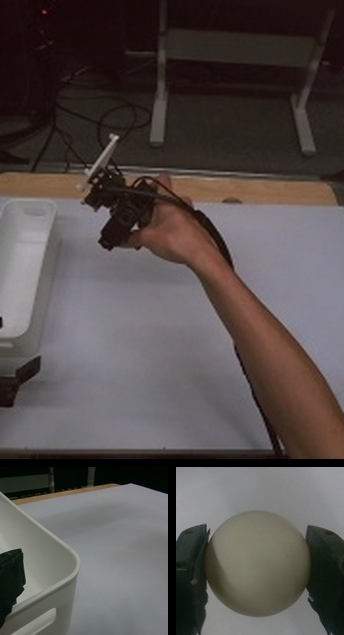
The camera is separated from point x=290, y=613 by 12 inches.
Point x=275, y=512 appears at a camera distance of 12 inches.
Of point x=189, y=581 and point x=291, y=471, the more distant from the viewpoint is point x=291, y=471.
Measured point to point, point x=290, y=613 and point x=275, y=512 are 5 inches apart.
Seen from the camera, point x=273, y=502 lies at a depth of 12 inches.
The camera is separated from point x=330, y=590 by 3 inches.
